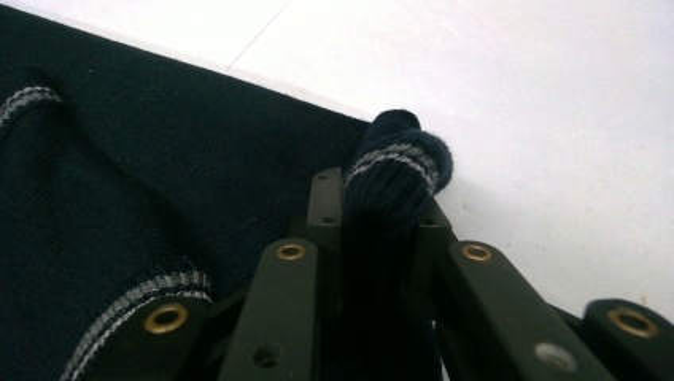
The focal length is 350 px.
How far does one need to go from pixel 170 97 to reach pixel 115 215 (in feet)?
0.23

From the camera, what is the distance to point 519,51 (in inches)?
7.88

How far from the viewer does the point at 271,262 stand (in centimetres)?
6.8

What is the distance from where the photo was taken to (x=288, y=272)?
0.07 meters

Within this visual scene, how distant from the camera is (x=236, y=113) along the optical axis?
0.18m

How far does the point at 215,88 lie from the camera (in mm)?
192

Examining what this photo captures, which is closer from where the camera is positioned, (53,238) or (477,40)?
(53,238)

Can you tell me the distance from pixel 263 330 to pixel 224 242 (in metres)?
0.11

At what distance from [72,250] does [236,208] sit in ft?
0.25

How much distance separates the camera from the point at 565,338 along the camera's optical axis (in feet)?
0.17

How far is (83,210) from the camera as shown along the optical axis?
0.550 ft

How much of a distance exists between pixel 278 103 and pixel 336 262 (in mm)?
126

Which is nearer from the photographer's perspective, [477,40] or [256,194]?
[256,194]

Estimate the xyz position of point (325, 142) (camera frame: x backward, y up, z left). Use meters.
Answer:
(-0.171, 0.024, 0.006)

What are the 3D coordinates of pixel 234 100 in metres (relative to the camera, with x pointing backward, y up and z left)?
(-0.188, 0.049, 0.056)

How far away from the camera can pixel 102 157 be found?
0.606 feet

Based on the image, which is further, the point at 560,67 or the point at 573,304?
the point at 560,67
